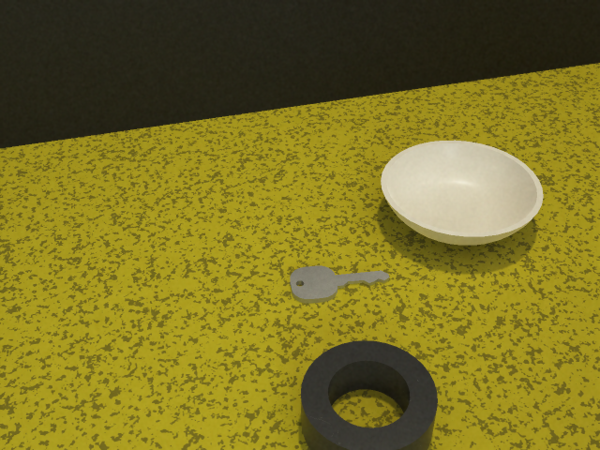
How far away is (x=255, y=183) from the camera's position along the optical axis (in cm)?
42.1

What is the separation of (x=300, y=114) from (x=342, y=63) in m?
0.043

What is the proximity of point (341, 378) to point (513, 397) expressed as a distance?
73 mm

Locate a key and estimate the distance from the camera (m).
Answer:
(327, 282), 0.353 m

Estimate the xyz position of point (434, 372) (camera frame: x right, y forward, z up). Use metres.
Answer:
(0.058, 0.314, -0.064)

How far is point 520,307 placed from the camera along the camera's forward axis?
34.3cm

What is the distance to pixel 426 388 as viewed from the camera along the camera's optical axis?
285 mm

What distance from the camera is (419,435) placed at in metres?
0.269

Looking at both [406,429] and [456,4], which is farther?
[456,4]

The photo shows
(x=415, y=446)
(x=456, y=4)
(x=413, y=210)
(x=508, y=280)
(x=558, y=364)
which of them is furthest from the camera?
(x=456, y=4)

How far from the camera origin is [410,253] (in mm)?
373

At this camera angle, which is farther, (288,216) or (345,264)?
(288,216)

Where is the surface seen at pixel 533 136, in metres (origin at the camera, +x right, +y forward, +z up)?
(0.147, 0.454, 0.056)

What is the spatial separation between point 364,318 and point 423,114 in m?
0.186

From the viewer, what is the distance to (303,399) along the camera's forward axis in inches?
11.08

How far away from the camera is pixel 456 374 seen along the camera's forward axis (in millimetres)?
313

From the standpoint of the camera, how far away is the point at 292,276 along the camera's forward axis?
35.7cm

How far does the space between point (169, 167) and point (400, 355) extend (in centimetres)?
20.2
